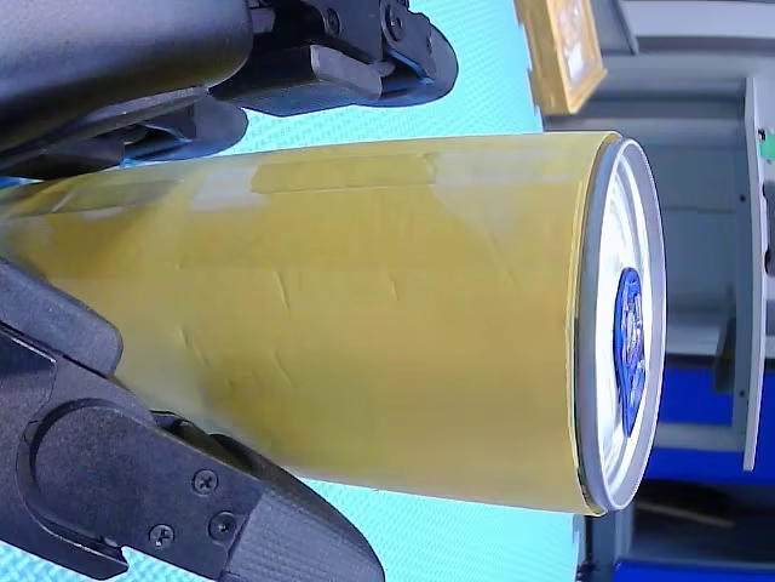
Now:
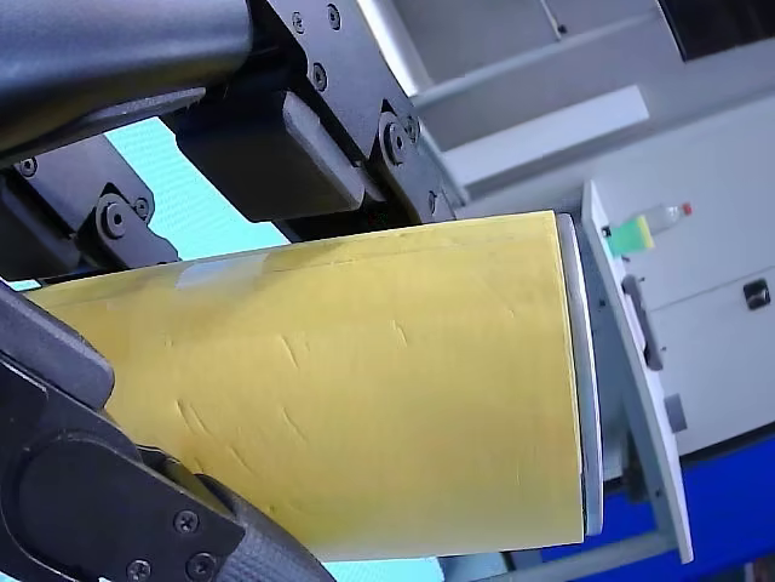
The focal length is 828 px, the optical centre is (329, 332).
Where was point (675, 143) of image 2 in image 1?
out of view
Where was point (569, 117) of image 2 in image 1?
out of view
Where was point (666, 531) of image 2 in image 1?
[738, 433]
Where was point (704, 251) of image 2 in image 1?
out of view
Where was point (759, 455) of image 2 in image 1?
out of view
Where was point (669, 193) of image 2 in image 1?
out of view
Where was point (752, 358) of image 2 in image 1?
out of view
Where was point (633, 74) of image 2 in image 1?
out of view
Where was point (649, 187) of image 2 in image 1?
out of view
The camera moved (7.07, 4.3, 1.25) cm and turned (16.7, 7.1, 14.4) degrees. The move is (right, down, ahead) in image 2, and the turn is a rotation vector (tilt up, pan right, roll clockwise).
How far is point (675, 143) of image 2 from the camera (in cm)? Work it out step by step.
In image 1: out of view, so can't triangulate
Depth by eye ~ 210.4 cm
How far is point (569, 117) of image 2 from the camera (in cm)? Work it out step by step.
In image 1: out of view, so can't triangulate
Depth by eye ~ 239.9 cm
